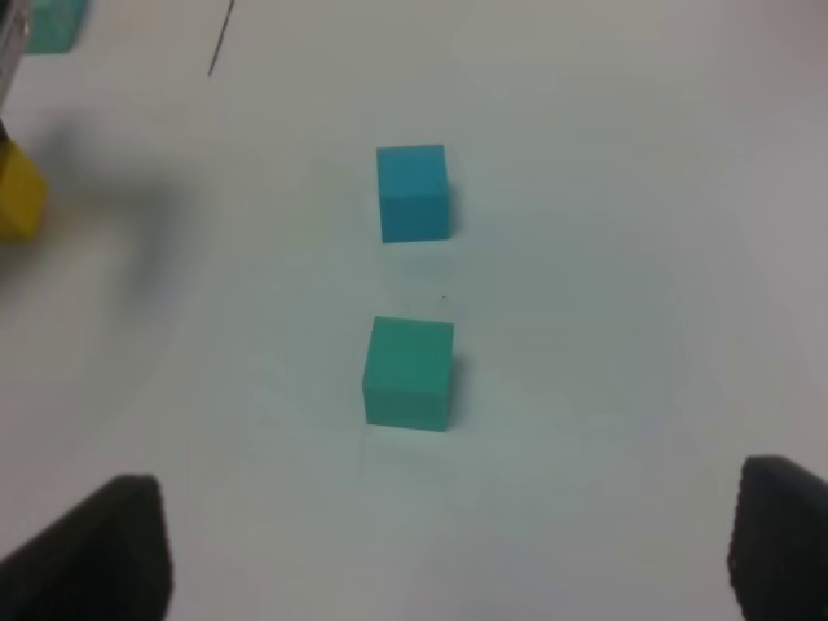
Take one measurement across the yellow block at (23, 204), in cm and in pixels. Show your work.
Physical span ≈ 5.0 cm
Opposite edges: (23, 153), (23, 239)
Apparent span = 239 - 153 = 86 px
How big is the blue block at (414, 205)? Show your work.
Physical span ≈ 5.4 cm
Opposite edges: (411, 146), (417, 240)
Apparent span = √((417 - 411)² + (240 - 146)²) = 94 px
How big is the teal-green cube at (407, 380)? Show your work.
Physical span ≈ 5.4 cm
Opposite edges: (403, 427), (413, 319)
Apparent span = √((413 - 403)² + (427 - 319)²) = 108 px
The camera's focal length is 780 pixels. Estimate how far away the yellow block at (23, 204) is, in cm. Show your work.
Distance = focal length × physical span / apparent span = 780 × 5.0 / 86 = 45.3 cm
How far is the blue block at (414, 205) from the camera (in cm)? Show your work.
Distance = focal length × physical span / apparent span = 780 × 5.4 / 94 = 44.8 cm
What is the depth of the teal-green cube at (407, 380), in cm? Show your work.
Distance = focal length × physical span / apparent span = 780 × 5.4 / 108 = 39.0 cm
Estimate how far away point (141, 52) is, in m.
0.594
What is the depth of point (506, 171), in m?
0.503
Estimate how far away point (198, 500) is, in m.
0.366
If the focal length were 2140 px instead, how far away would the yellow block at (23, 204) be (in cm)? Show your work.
Distance = focal length × physical span / apparent span = 2140 × 5.0 / 86 = 124.4 cm
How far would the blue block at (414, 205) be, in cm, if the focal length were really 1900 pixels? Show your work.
Distance = focal length × physical span / apparent span = 1900 × 5.4 / 94 = 109.1 cm
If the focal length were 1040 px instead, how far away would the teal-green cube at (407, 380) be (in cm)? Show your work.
Distance = focal length × physical span / apparent span = 1040 × 5.4 / 108 = 52.0 cm
